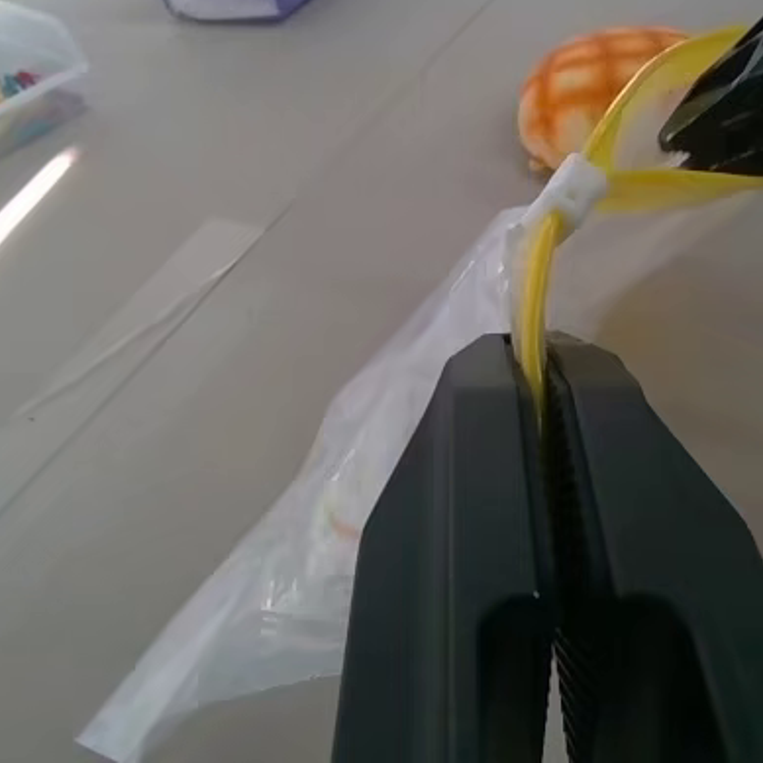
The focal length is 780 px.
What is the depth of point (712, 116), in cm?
13.7
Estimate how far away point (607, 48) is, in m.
0.31
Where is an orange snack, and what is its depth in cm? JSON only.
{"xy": [581, 75], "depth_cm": 30.2}
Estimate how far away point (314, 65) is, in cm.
42.5
